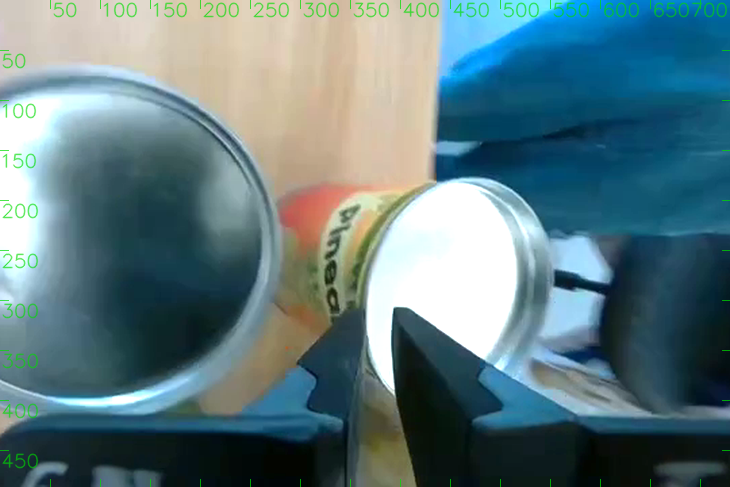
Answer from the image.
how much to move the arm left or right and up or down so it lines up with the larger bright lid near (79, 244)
Left: 0.060 m; up: 0.027 m

